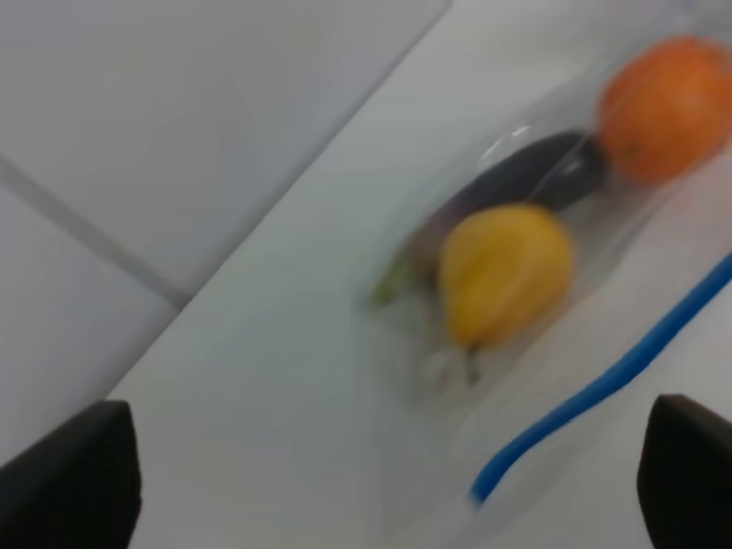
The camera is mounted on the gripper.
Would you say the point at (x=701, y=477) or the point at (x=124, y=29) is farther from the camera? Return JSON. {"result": "point at (x=124, y=29)"}
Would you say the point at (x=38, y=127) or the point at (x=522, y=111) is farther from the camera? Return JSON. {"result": "point at (x=522, y=111)"}
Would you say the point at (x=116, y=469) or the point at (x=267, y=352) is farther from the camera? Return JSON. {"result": "point at (x=267, y=352)"}
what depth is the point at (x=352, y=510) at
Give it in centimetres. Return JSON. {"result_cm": 41.2}
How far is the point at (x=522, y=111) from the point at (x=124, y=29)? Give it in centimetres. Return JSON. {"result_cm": 26.6}
